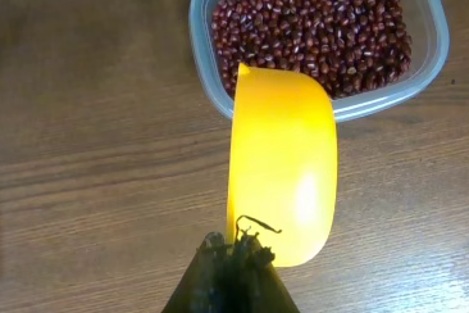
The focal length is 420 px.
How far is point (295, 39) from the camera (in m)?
0.294
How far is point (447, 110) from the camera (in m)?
0.334
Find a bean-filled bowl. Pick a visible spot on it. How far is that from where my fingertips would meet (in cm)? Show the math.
Where the fingertips would meet: pixel (235, 255), depth ≈ 9.5 cm
Bean-filled bowl: pixel (318, 5), depth ≈ 29.9 cm
Forward = object depth - fingertip depth = 29.9 - 9.5 = 20.4 cm
Right of the fingertips ≈ 5.9 cm
Down from the fingertips ≈ -10.4 cm
Total distance = sqrt(forward^2 + right^2 + down^2) = sqrt(20.4^2 + 5.9^2 + (-10.4)^2) = 23.6 cm
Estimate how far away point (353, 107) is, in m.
0.256
